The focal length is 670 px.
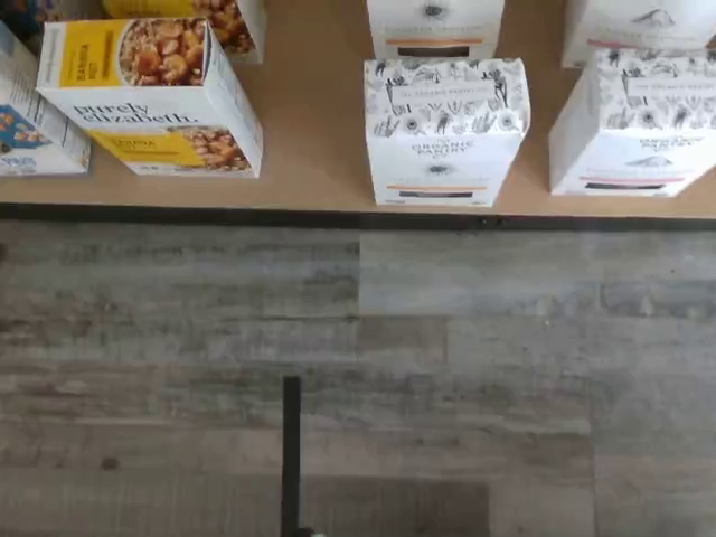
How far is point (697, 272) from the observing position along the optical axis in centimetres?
73.3

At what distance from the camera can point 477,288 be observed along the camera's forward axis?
744mm

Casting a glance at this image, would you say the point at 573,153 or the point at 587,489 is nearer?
the point at 573,153

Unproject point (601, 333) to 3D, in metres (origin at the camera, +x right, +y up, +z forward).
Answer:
(0.250, -0.057, 0.726)

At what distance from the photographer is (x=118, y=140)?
0.607 metres

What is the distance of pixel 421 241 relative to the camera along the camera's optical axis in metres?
0.759

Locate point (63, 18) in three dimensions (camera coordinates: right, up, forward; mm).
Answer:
(-280, 241, 624)

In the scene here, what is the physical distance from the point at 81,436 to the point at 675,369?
0.641 meters

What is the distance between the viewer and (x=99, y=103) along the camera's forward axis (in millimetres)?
534

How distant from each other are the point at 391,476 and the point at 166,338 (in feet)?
0.951

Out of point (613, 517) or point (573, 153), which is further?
point (613, 517)

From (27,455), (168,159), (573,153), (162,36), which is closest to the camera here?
(162,36)

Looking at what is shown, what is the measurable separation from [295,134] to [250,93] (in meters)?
0.068

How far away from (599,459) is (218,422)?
1.323ft

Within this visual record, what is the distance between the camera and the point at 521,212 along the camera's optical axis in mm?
685

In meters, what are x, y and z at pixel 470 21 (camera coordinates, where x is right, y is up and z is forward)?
(0.094, 0.236, 0.618)

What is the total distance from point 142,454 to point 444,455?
0.325m

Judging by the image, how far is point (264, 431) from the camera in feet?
2.393

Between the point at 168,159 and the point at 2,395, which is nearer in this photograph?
the point at 168,159

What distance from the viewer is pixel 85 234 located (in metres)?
0.784

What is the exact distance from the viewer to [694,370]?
2.339 ft

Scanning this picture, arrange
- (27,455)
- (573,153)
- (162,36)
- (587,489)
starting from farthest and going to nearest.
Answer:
1. (27,455)
2. (587,489)
3. (573,153)
4. (162,36)

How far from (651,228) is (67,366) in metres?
0.660
